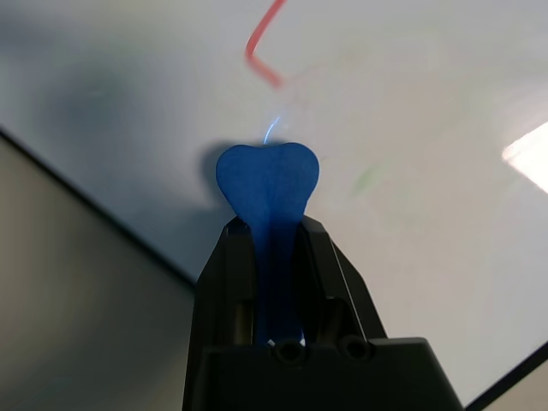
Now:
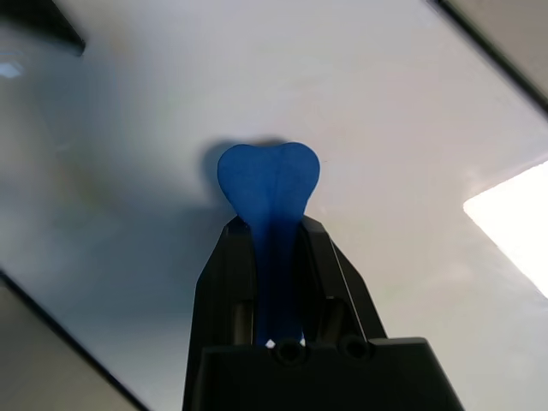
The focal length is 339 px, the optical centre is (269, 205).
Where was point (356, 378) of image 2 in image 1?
on the gripper
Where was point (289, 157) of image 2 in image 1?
moved
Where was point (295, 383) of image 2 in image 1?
on the gripper
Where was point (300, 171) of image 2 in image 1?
moved
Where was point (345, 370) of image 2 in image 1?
on the gripper
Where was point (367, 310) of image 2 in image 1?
on the gripper
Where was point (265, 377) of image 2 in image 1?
on the gripper
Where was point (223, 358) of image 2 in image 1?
on the gripper
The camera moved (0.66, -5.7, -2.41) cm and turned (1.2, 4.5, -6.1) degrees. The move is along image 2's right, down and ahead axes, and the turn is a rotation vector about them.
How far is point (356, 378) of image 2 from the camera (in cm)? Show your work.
Match in image 1: it moves with the camera, so can't triangulate
Depth by eye ≈ 6.2 cm
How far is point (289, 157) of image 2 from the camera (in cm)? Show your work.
Match in image 1: it moved, so can't triangulate
Depth by eye ≈ 12.5 cm
